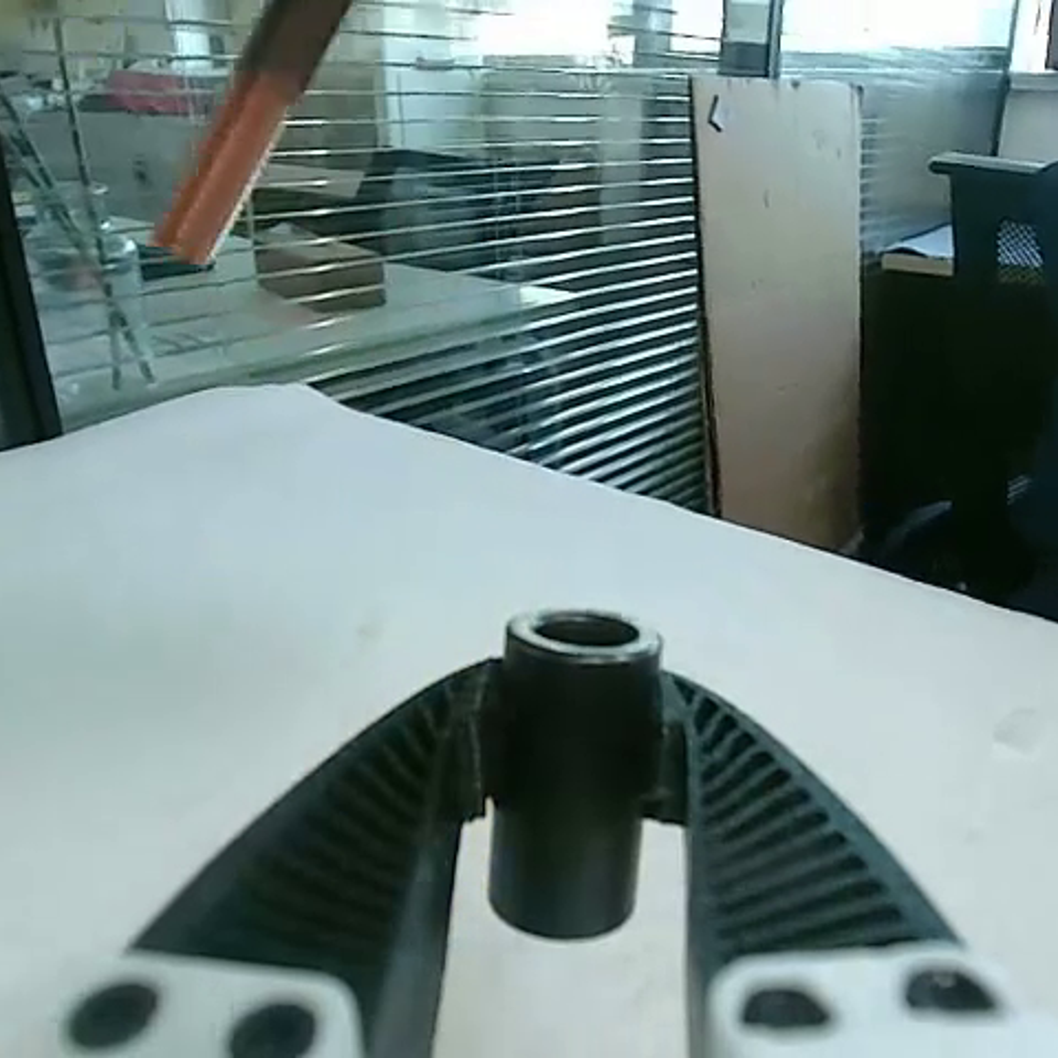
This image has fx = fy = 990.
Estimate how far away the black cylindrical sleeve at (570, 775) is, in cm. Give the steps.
Physical span ≈ 4.3 cm
Edge pixels: (567, 938), (575, 610)
Span in the image = √((575 - 567)² + (938 - 610)²) = 328 px
Depth = focal length × physical span / span in the image = 990 × 4.3 / 328 = 13.0 cm
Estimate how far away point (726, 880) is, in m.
0.092
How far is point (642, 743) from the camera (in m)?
0.126
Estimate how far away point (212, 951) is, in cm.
8.1
